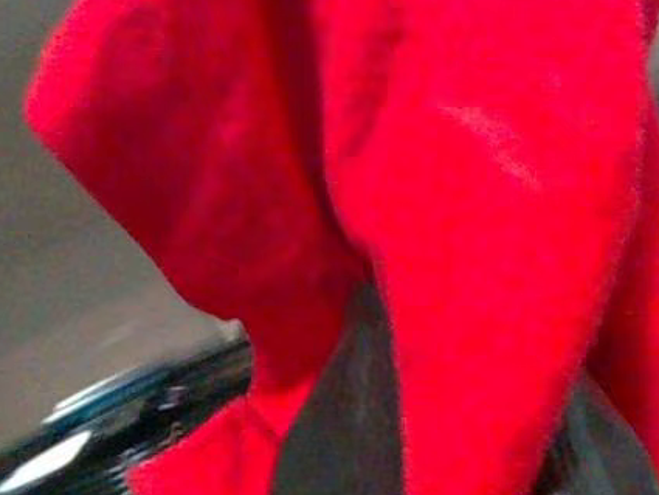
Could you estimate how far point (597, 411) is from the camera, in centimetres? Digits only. 6.2
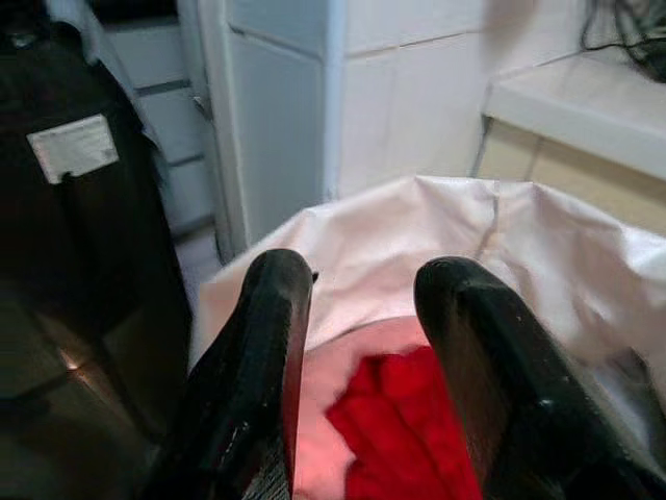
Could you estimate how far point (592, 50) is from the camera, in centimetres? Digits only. 48.0
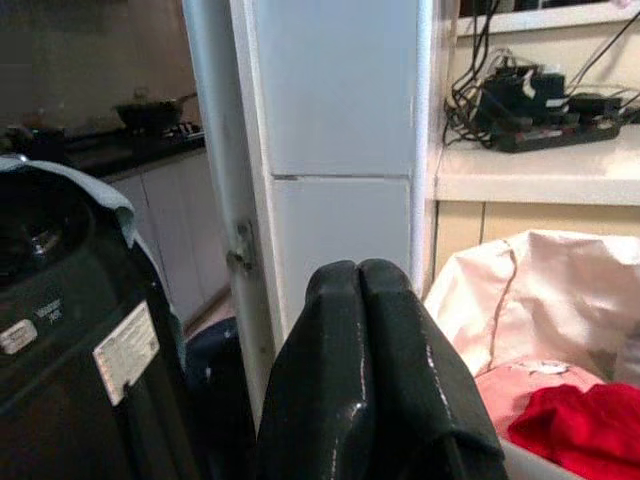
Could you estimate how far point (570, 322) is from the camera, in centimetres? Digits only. 49.3
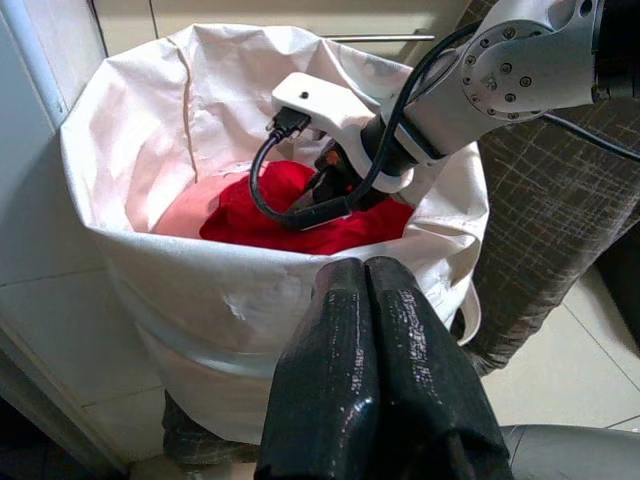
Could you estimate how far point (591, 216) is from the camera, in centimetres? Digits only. 41.5
